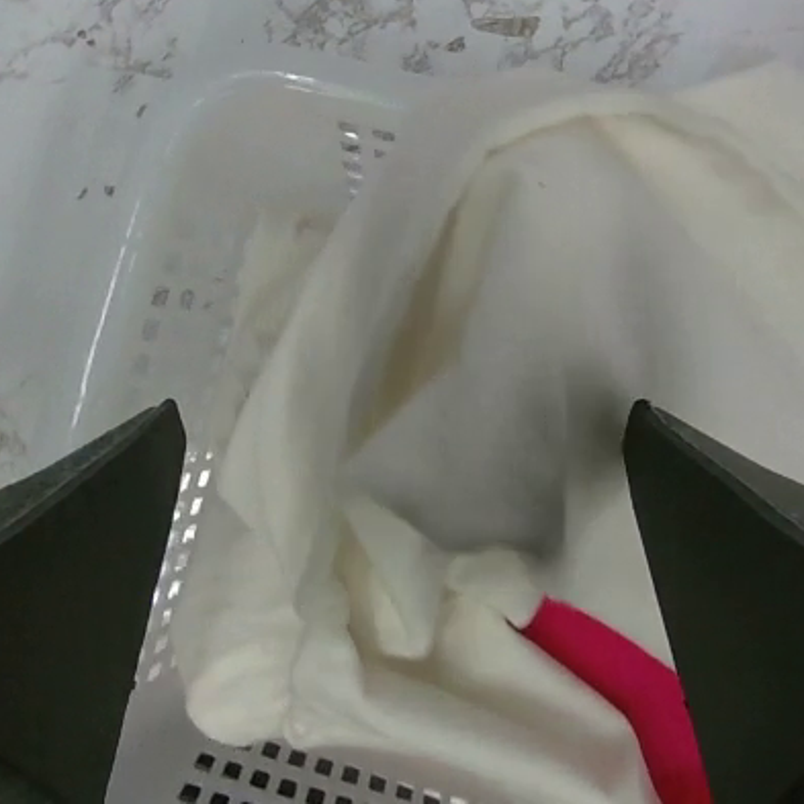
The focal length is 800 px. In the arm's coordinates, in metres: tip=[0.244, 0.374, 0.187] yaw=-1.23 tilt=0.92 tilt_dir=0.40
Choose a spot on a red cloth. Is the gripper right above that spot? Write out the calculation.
Red cloth: at (600, 655)
Going straight down, the gripper lands at: (401, 426)
Offset right in the image ≈ 0.048 m
Offset up in the image ≈ -0.071 m
Image right, in the arm's axes = (cos(yaw), sin(yaw)) = (cos(-1.23), sin(-1.23)) = (0.334, -0.942)
Image up, in the arm's axes = (-sin(yaw), cos(yaw)) = (0.942, 0.334)
Move = offset right · image right + offset up · image up = 0.048 · (0.334, -0.942) + (-0.071) · (0.942, 0.334) = (-0.051, -0.069) m
Target = tip + move = (0.244, 0.374) + (-0.051, -0.069) = (0.193, 0.305) m
Distance to move = √((-0.051)² + (-0.069)²) = 0.086 m
Lined up (within 0.02 m)? 0.086 ≥ 0.02, so no
